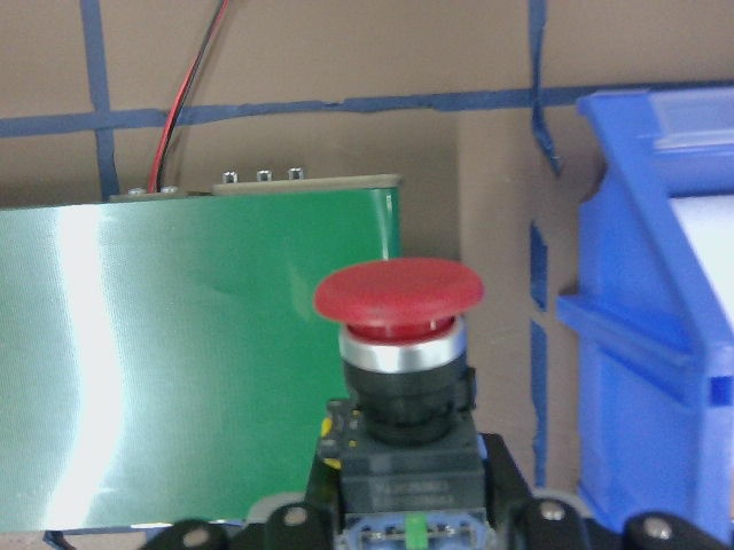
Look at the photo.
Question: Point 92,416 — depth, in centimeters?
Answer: 25.1

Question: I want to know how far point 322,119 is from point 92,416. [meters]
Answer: 0.194

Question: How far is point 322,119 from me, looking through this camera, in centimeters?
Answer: 30.3

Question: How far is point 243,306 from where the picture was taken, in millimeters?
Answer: 248

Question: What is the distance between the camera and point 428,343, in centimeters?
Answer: 12.5

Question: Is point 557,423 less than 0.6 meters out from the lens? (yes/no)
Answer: Yes.

